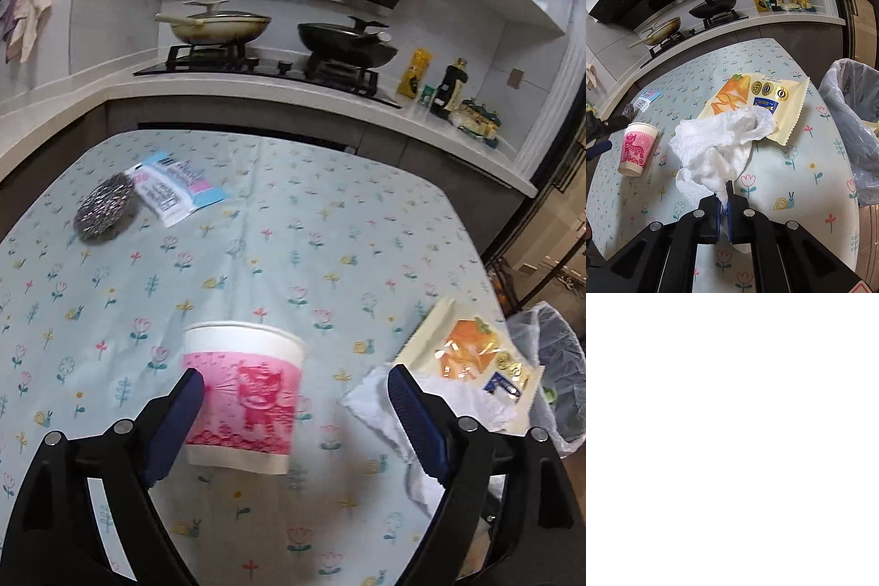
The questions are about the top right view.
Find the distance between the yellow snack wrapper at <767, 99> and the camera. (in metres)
0.133 m
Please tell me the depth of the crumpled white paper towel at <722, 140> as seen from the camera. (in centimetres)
13.9 cm
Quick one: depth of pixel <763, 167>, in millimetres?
137 mm
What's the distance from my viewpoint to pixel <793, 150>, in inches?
5.3 in
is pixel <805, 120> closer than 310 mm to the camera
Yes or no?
yes
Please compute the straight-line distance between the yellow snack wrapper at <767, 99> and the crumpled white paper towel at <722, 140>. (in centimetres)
6.2 cm
